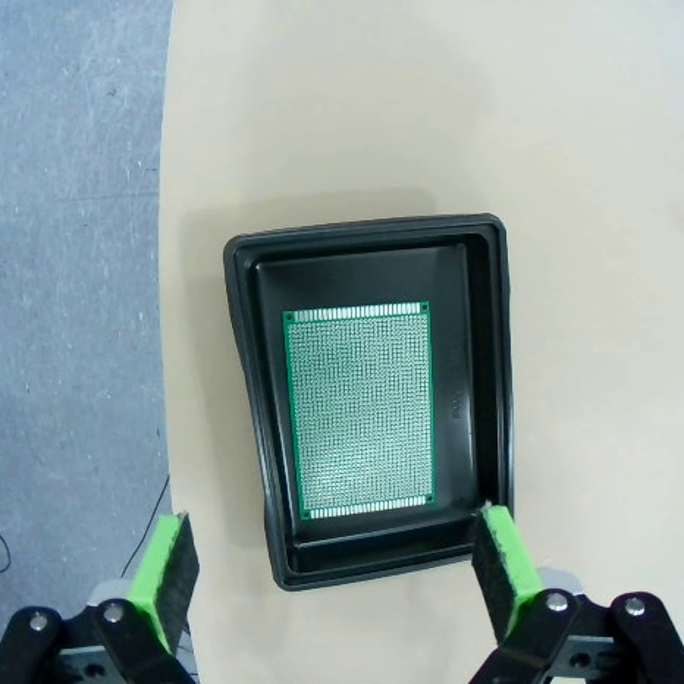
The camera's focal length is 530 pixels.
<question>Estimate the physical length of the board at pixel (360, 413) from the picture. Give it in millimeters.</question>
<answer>It's 117 millimeters long.</answer>
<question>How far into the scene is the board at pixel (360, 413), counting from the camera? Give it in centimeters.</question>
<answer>I'd estimate 28.7 centimeters.</answer>
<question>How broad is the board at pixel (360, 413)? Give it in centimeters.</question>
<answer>7.8 centimeters, roughly.</answer>
